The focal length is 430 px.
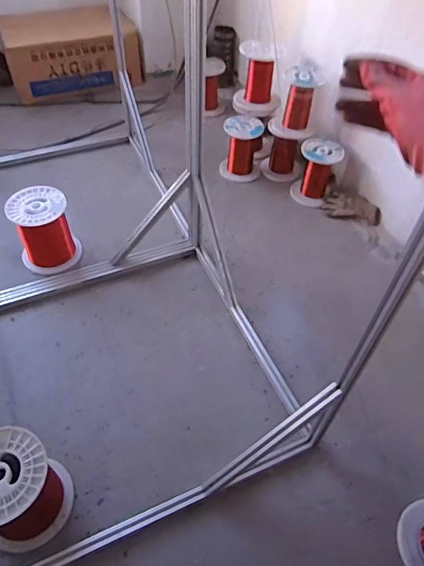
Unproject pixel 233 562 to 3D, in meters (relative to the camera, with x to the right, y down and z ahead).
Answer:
(0.053, 0.672, 1.042)

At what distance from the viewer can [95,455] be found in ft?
3.824

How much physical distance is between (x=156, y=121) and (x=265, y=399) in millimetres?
1612

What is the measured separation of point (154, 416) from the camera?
4.105 ft

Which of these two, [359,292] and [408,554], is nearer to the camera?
[408,554]

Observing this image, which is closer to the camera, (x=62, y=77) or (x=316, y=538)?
(x=316, y=538)

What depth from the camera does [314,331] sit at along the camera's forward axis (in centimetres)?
146.7

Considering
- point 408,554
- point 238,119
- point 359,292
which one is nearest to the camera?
point 408,554

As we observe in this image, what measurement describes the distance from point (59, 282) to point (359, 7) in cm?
144.3

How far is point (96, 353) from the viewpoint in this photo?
1373mm

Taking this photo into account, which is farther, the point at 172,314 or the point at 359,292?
the point at 359,292

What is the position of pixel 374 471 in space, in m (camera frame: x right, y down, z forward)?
(0.428, 0.498, 1.142)

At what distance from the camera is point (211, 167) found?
1.913m

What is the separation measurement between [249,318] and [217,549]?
663mm

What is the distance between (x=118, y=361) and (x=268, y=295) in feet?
1.839

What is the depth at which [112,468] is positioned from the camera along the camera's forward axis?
3.769 ft

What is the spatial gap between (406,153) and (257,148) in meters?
1.537

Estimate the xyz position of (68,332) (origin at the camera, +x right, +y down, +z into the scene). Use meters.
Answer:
(-0.466, 0.160, 1.405)

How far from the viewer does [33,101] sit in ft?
7.514

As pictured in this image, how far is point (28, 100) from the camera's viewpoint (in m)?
2.278

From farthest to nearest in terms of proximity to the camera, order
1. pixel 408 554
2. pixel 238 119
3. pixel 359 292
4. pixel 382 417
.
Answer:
pixel 238 119 > pixel 359 292 > pixel 382 417 > pixel 408 554

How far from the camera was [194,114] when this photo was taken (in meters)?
1.244

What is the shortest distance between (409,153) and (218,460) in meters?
0.989
